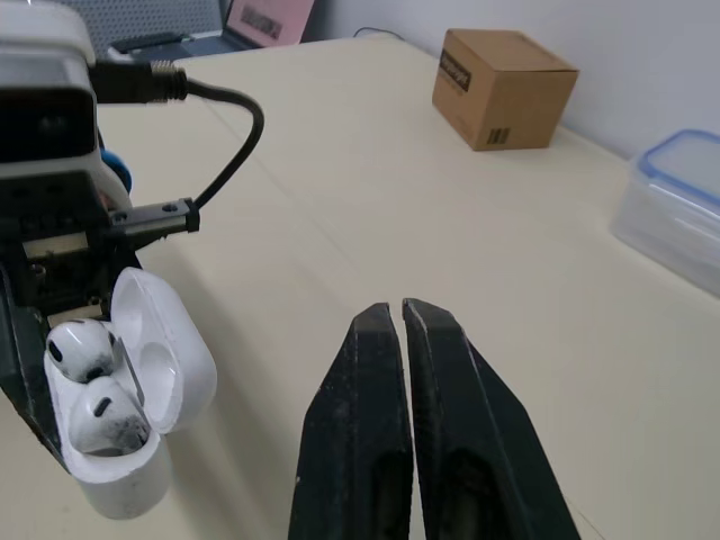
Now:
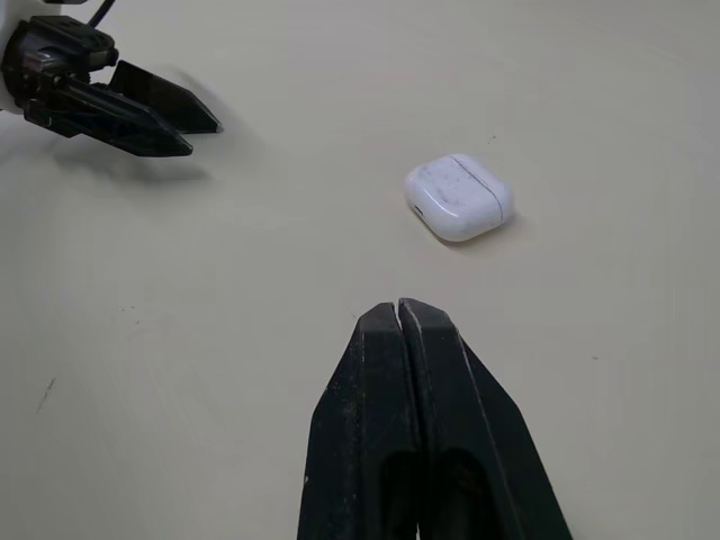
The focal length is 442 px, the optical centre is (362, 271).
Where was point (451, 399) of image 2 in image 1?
on the gripper
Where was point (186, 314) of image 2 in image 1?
out of view
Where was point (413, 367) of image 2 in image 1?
on the gripper
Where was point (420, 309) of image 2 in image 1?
on the gripper
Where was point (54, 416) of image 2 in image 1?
out of view
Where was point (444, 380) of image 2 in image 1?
on the gripper
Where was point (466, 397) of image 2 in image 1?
on the gripper
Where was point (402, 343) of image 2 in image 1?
on the gripper
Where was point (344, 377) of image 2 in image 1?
on the gripper
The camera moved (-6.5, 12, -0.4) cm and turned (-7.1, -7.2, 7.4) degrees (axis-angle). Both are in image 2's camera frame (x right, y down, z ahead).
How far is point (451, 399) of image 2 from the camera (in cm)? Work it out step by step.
Match in image 1: it moves with the camera, so can't triangulate
Estimated depth ~ 6.3 cm
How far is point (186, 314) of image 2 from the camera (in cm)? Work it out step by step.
Match in image 1: out of view, so can't triangulate
Estimated depth ~ 22.4 cm
